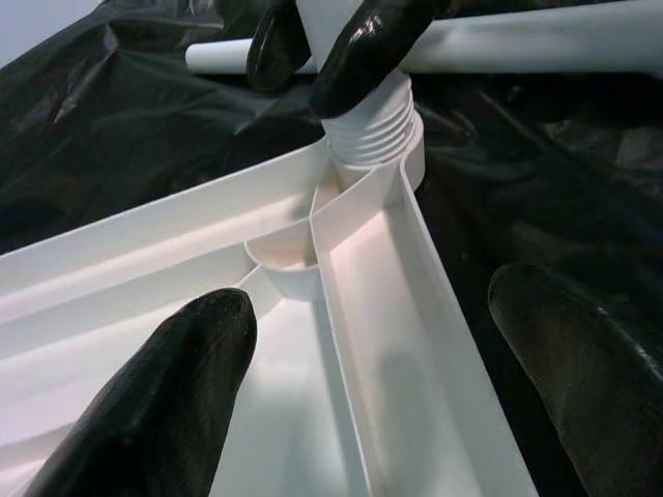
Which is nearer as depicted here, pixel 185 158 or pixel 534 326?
pixel 534 326

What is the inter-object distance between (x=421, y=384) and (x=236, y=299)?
88 millimetres

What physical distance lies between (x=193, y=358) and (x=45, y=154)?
0.326 m

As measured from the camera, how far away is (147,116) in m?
0.318

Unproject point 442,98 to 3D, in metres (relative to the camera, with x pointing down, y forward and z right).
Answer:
(-0.090, 0.257, 0.063)

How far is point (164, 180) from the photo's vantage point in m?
0.279

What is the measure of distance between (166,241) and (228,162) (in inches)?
2.62

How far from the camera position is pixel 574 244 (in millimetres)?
182

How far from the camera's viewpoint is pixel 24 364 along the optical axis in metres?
0.232

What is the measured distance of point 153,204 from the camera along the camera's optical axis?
0.763 feet

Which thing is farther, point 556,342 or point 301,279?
point 301,279

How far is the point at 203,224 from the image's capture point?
245 mm

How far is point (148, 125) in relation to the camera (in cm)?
31.1

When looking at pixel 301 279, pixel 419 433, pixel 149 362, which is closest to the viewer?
pixel 149 362

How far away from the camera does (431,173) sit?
0.737 ft

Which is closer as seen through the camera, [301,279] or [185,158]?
[301,279]

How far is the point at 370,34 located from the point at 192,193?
0.438ft

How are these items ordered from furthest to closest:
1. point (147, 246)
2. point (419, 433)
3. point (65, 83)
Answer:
point (65, 83) → point (147, 246) → point (419, 433)

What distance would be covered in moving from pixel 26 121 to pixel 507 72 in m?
0.364

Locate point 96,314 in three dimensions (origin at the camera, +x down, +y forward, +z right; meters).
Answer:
(0.035, 0.217, -0.126)

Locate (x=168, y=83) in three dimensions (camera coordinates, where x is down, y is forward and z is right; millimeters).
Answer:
(-131, 338, -138)

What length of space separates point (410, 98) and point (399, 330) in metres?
0.110

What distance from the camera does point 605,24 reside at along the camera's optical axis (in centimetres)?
22.6
